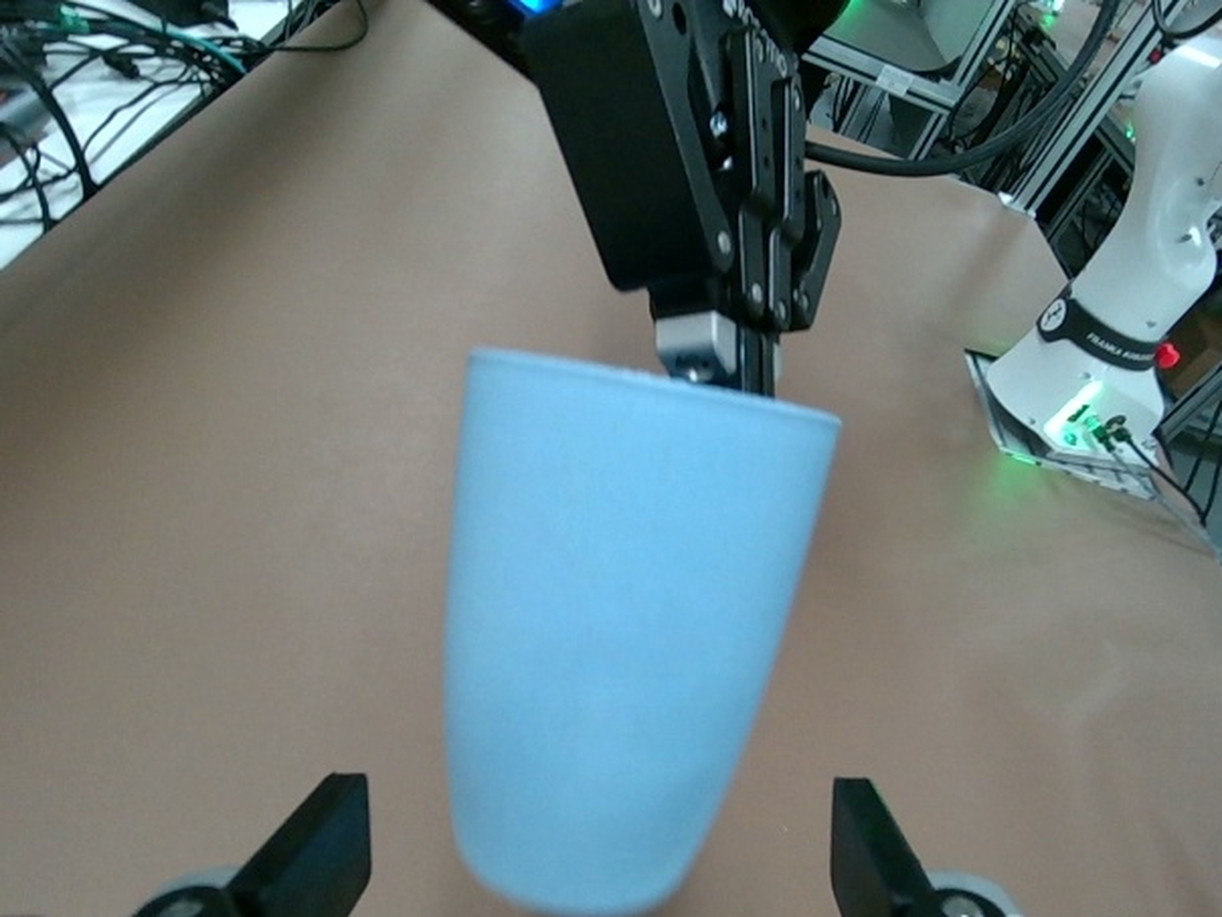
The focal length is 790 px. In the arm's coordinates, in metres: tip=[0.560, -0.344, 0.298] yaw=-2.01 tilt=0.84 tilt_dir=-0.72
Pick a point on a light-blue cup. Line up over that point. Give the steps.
Light-blue cup: pixel (636, 511)
Going straight down, the gripper lands at: (532, 899)
Offset right in the image ≈ 0.004 m
Offset up in the image ≈ 0.069 m
Image right, in the arm's axes = (cos(yaw), sin(yaw)) = (cos(-2.01), sin(-2.01)) = (-0.425, -0.905)
Image up, in the arm's axes = (-sin(yaw), cos(yaw)) = (0.905, -0.425)
Move = offset right × image right + offset up × image up = 0.004 × (-0.425, -0.905) + 0.069 × (0.905, -0.425) = (0.061, -0.033) m
Goal = tip + move = (0.560, -0.344) + (0.061, -0.033) = (0.621, -0.377) m
Distance to move = √(0.061² + (-0.033)²) = 0.069 m
Lined up already (within 0.02 m)? 0.069 ≥ 0.02, so no
